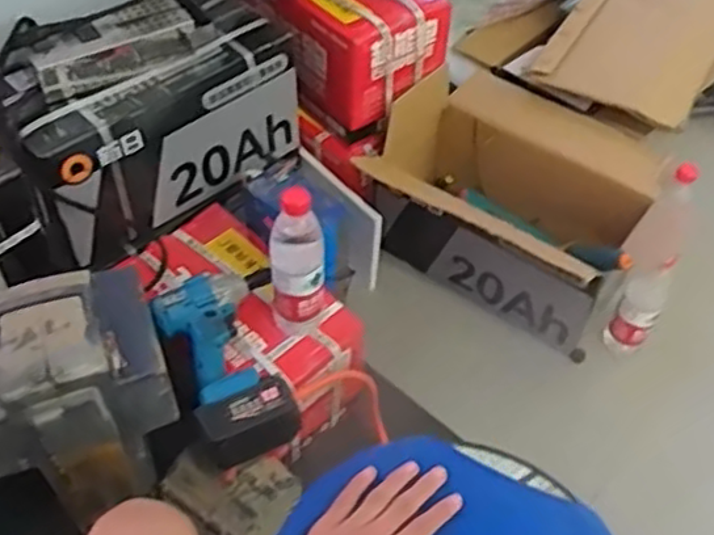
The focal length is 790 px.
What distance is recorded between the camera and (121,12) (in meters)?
1.040

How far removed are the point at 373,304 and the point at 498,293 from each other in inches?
8.00

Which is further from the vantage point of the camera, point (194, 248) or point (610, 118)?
point (610, 118)

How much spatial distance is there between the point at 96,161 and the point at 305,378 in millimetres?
376

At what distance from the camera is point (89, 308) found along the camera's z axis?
0.818 metres

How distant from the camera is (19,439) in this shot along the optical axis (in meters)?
0.798

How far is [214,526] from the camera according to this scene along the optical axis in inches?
37.30

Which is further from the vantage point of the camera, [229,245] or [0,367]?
[229,245]

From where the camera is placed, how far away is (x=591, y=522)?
0.662 meters

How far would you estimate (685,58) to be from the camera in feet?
4.397

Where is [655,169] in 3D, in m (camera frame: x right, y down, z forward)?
(0.466, -0.153, 1.241)

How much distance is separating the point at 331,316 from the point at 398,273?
1.031 ft

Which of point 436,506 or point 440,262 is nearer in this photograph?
point 436,506

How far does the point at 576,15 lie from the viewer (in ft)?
4.546

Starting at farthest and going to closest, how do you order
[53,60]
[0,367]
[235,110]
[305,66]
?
[305,66] > [235,110] > [53,60] > [0,367]

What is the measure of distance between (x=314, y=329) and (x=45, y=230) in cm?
35.4

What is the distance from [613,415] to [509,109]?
529 millimetres

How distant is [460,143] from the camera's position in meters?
1.362

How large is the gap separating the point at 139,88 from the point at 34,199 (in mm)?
208

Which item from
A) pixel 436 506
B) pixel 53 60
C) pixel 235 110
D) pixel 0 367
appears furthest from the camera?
pixel 235 110

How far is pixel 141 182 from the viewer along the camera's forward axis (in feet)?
3.509

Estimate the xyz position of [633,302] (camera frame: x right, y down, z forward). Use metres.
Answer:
(0.417, 0.052, 1.197)

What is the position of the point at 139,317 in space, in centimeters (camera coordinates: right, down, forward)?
(-23.6, 5.5, 86.3)
